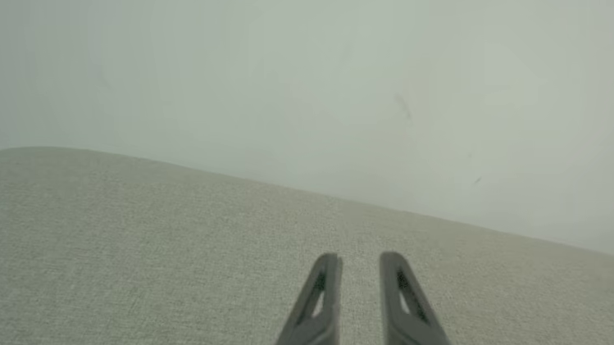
Identify whichever of the point at x=82, y=209 and the point at x=523, y=134 lies farther from the camera.
The point at x=523, y=134.

What's the 3D distance the point at x=523, y=134 to the point at x=82, y=209?
60.0 cm.

The point at x=251, y=242 and the point at x=151, y=71: how much farther off is the second one?
27.9 cm.

